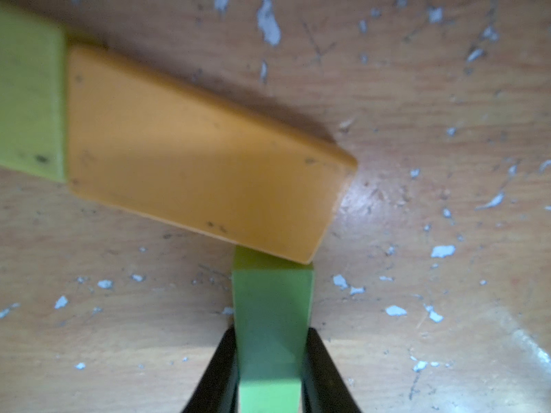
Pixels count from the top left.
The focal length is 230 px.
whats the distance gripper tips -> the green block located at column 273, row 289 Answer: 1.5 in
